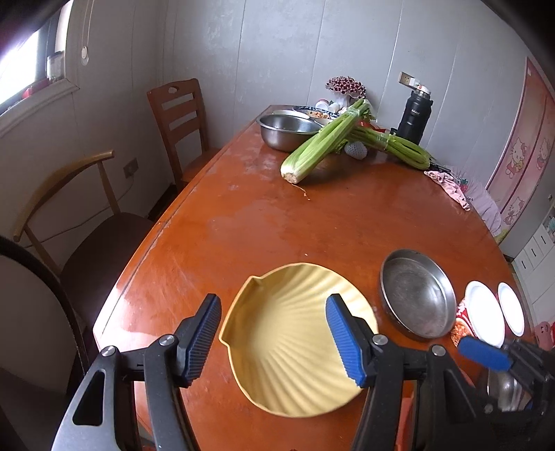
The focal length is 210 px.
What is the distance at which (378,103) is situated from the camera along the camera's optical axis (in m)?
0.877

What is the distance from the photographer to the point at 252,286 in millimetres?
205

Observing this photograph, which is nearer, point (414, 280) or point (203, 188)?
point (414, 280)

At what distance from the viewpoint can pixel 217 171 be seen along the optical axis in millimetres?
393

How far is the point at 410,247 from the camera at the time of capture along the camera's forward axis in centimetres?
30.8

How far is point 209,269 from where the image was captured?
9.44 inches

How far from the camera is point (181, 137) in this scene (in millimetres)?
902

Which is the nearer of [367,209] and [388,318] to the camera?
[388,318]

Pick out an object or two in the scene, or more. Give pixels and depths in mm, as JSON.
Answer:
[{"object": "table", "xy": [277, 222], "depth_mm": 309}, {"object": "yellow shell-shaped plate", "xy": [298, 341], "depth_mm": 188}]

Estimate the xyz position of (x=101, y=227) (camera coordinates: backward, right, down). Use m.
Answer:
(-0.635, -0.691, -0.059)

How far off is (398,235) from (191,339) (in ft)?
1.160

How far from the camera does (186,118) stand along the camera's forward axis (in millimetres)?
951

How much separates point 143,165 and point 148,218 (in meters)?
0.335

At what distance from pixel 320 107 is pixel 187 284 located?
86.4cm

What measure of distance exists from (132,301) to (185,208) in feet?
0.546

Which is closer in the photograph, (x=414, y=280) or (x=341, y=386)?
(x=341, y=386)

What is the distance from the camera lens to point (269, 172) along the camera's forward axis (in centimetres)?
40.8

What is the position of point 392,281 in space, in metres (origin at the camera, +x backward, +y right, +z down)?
(-0.252, 0.156, 0.053)
